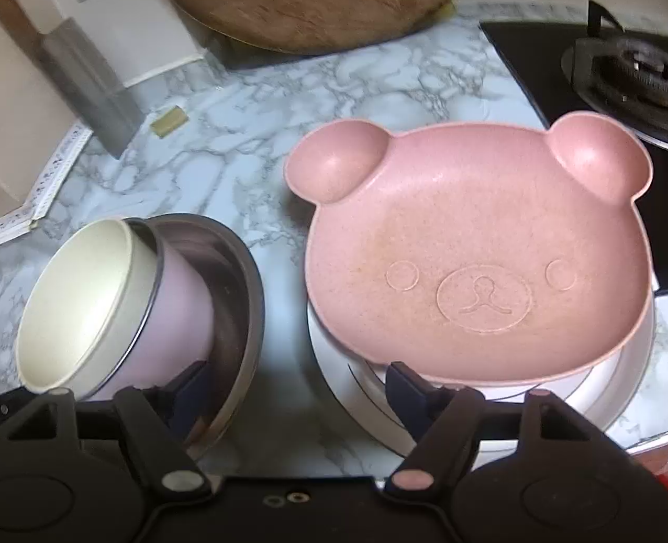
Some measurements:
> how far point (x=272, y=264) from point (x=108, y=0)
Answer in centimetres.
~39.5 cm
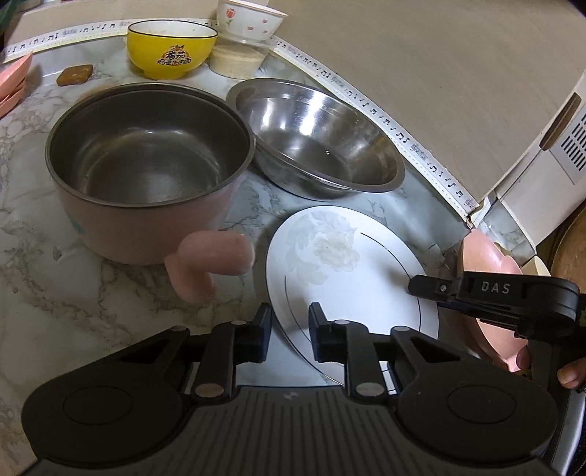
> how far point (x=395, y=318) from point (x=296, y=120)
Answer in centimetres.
~23.2 cm
